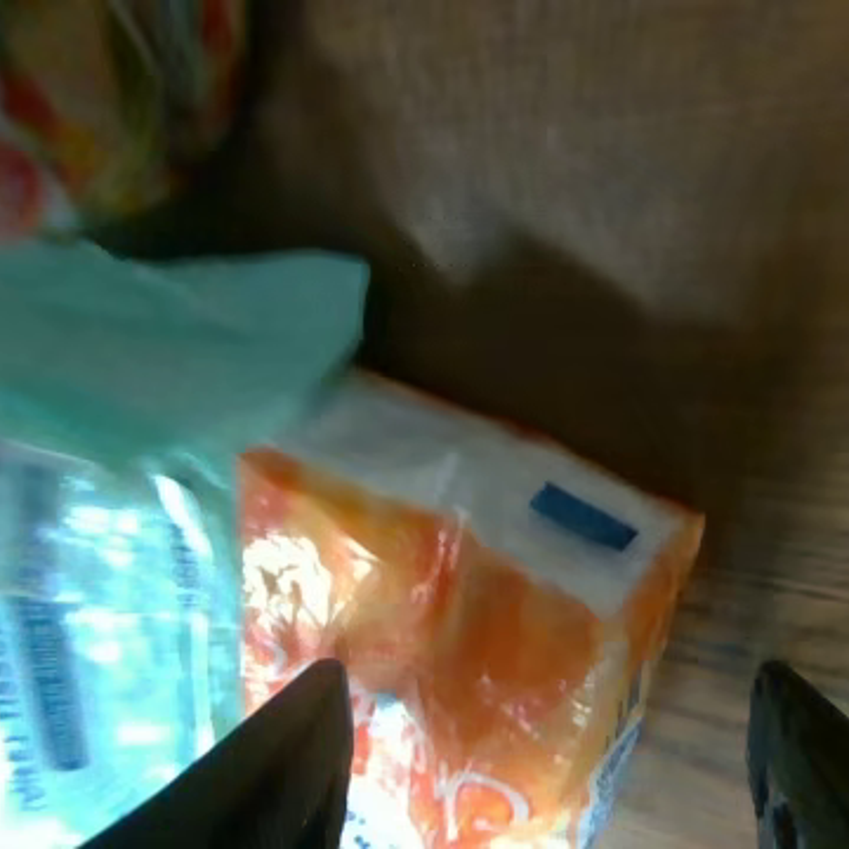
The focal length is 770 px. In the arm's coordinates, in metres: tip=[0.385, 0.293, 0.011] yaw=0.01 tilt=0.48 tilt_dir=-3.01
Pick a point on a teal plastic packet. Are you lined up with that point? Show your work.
Teal plastic packet: pixel (41, 385)
Where the gripper would land: (538, 704)
Offset right in the picture ≈ -0.064 m
Offset up in the picture ≈ 0.035 m
Picture right, in the arm's axes = (cos(yaw), sin(yaw)) = (cos(0.01), sin(0.01)) = (1.000, 0.010)
Picture up, in the arm's axes = (-sin(yaw), cos(yaw)) = (-0.010, 1.000)
Move = offset right × picture right + offset up × picture up = -0.064 × (1.000, 0.010) + 0.035 × (-0.010, 1.000) = (-0.064, 0.034) m
Target = tip + move = (0.385, 0.293) + (-0.064, 0.034) = (0.321, 0.327) m
Distance to move = √((-0.064)² + 0.034²) = 0.072 m
Lined up (within 0.02 m)? 0.072 ≥ 0.02, so no
